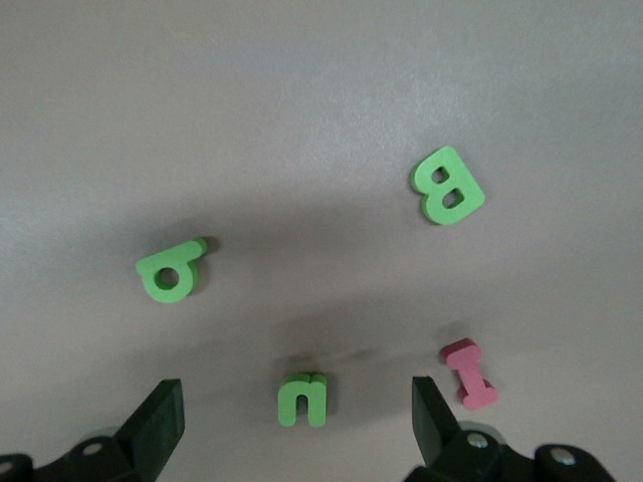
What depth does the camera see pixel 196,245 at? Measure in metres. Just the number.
0.174

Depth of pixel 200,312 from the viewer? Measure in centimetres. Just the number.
18.6

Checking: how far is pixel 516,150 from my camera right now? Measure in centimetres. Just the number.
17.4

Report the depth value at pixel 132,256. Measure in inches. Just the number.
7.2

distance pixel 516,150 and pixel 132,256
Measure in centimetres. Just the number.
18.4

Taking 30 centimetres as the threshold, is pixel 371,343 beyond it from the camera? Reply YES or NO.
NO

